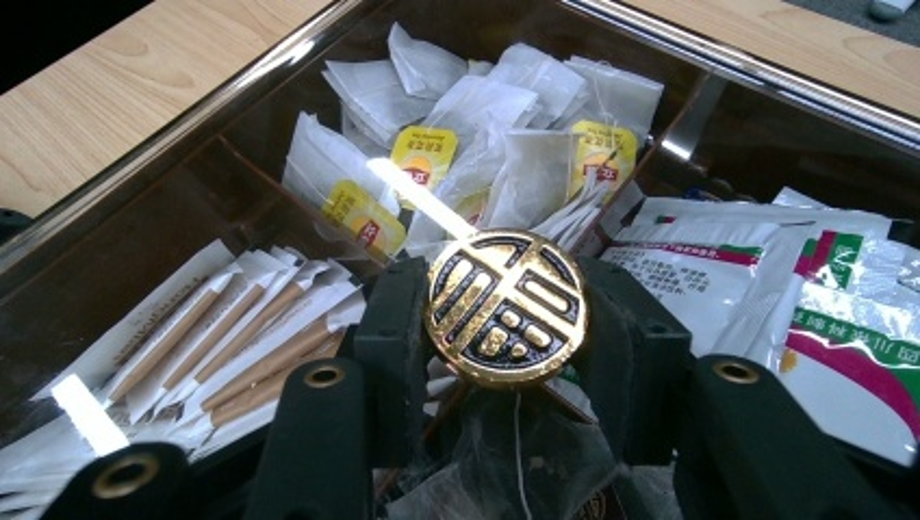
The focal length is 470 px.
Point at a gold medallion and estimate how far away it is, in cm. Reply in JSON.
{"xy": [506, 313], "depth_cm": 8.8}
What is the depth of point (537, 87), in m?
0.181
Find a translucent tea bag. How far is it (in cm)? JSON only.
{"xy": [430, 66], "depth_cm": 19.9}
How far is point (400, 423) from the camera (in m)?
0.072
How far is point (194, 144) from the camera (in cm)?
16.3
